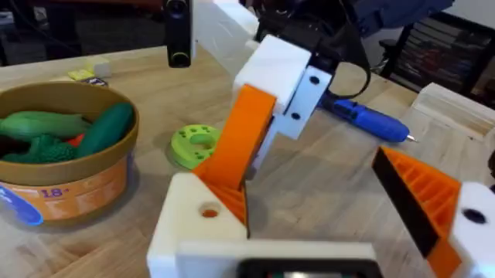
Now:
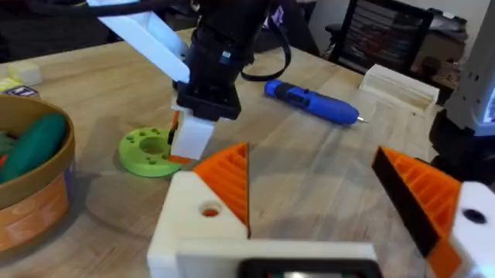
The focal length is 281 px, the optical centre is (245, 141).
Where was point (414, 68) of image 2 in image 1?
[475, 90]
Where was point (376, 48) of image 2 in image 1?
[433, 66]
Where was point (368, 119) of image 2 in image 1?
[419, 138]
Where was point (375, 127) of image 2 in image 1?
[426, 148]
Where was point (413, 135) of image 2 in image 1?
[468, 161]
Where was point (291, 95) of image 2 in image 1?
[338, 106]
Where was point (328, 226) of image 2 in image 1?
[366, 242]
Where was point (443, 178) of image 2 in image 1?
on the gripper
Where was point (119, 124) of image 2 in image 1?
[173, 119]
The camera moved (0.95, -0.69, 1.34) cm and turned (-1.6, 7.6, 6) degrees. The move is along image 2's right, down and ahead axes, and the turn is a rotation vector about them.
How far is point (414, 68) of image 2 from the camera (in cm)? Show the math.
Same point in image 1: (475, 90)
Lens distortion: small
Corrected for the turn = (475, 90) rotated by (1.6, -7.6, -6) degrees = (414, 67)
Shift in y = 67 − 68 = -1 px, too small to triangulate
Estimated depth ≈ 172.2 cm
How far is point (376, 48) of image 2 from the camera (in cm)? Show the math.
Same point in image 1: (433, 66)
Lens distortion: small
Corrected for the turn = (433, 66) rotated by (1.6, -7.6, -6) degrees = (376, 47)
Shift in y = 47 − 48 = -1 px, too small to triangulate
Estimated depth ≈ 168.3 cm
